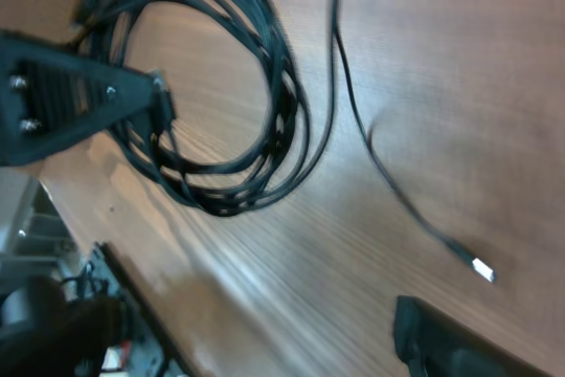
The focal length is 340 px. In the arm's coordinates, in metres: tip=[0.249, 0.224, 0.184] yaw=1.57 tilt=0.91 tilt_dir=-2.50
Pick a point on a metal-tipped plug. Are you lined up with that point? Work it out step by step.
Metal-tipped plug: at (483, 269)
Spot straight below the gripper: (421, 290)
Gap right in the image ≈ 0.041 m
Gap up in the image ≈ 0.014 m
Image right, in the arm's axes = (cos(yaw), sin(yaw)) = (cos(1.57), sin(1.57)) = (0.001, 1.000)
Image up, in the arm's axes = (-sin(yaw), cos(yaw)) = (-1.000, 0.001)
Move = gap right × image right + gap up × image up = 0.041 × (0.001, 1.000) + 0.014 × (-1.000, 0.001) = (-0.014, 0.041) m
Goal = tip + move = (0.249, 0.224) + (-0.014, 0.041) = (0.235, 0.265) m
Distance to move = √((-0.014)² + 0.041²) = 0.043 m
Lined up (within 0.02 m)? 0.043 ≥ 0.02, so no
